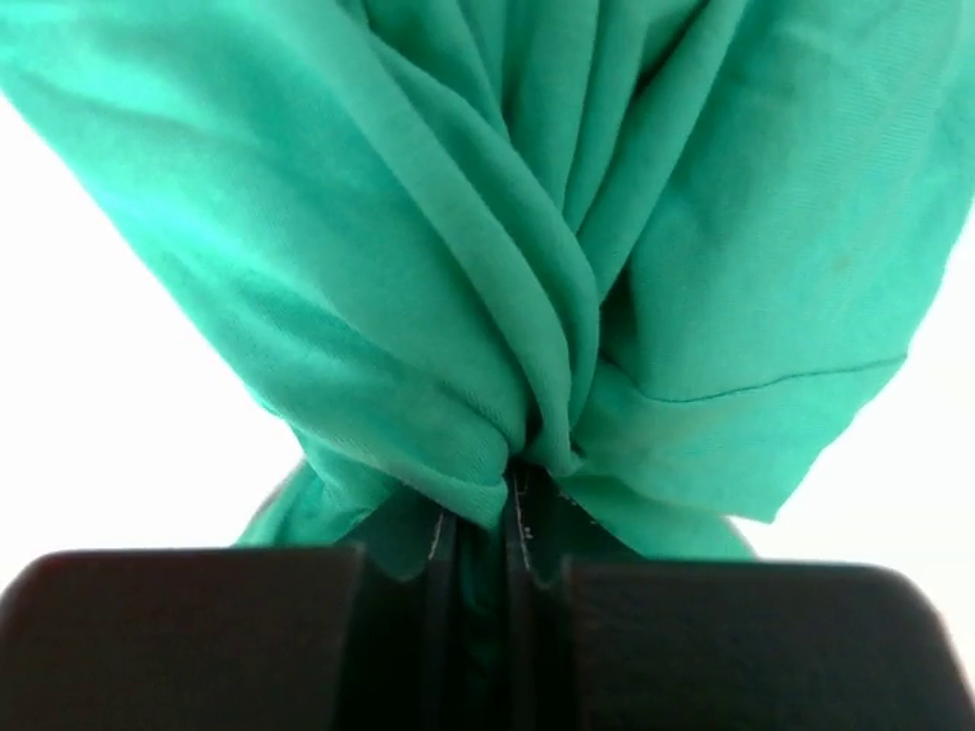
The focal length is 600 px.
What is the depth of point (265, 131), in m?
0.097
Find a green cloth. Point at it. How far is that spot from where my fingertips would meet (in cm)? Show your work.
Where the fingertips would meet: pixel (483, 443), depth ≈ 14.9 cm
Green cloth: pixel (620, 244), depth ≈ 11.8 cm
Forward = object depth − fingertip depth = 11.8 − 14.9 = -3.1 cm
Right of the fingertips ≈ 2.8 cm
Down from the fingertips ≈ -4.3 cm
Total distance = √(forward² + right² + down²) = √((-3.1)² + 2.8² + (-4.3)²) = 6.0 cm
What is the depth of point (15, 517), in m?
0.176
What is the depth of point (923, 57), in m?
0.111
